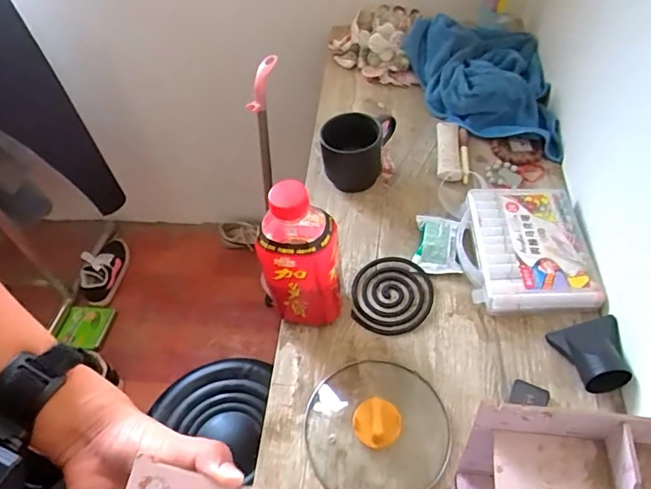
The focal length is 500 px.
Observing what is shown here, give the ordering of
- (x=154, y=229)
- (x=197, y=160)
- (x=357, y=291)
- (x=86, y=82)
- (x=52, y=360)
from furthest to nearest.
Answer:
(x=154, y=229) → (x=197, y=160) → (x=86, y=82) → (x=357, y=291) → (x=52, y=360)

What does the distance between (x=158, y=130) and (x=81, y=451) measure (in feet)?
4.22

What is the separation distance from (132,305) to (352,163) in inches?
45.97

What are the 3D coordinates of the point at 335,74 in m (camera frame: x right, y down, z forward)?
(0.019, -0.347, 1.018)

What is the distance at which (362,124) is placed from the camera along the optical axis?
75.4cm

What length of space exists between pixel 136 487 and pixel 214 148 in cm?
130.3

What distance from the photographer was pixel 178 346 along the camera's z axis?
1502 millimetres

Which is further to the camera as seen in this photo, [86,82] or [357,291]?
[86,82]

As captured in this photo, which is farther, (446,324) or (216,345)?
(216,345)

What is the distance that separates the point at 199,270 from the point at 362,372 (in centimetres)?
113.3

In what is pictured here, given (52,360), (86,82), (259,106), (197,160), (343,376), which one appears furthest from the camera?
(197,160)

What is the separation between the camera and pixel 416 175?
0.79 meters

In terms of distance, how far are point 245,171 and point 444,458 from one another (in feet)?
3.61

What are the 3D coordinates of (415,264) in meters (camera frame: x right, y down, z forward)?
(0.122, 0.027, 0.676)

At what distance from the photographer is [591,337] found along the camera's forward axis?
551 mm

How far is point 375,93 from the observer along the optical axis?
3.051 feet

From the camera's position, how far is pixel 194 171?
1.57 m

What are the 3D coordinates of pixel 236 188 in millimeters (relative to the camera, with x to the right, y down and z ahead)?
(-273, -171, 1539)

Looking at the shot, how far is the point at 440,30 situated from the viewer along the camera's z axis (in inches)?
34.36

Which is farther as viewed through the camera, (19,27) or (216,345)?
(216,345)

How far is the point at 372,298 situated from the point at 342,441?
186 millimetres

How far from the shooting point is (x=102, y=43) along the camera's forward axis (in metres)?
1.29

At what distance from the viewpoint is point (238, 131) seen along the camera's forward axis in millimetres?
1401
